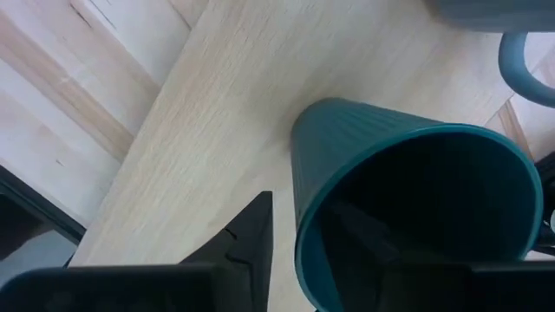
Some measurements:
**Question:** If a cover slid in from the right edge of the image, would the handle located at (526,86) be hidden after or before the dark teal-green cup located at (440,176)?
**Answer:** before

**Question:** After a quarter turn clockwise of the image, which of the handle located at (526,86) or the dark teal-green cup located at (440,176) lies closer to the right edge?
**Answer:** the handle

**Question:** With only rightward moves allowed in the camera's view, which of the handle located at (526,86) or the dark teal-green cup located at (440,176) should be moved to close the gap between them?
**Answer:** the dark teal-green cup

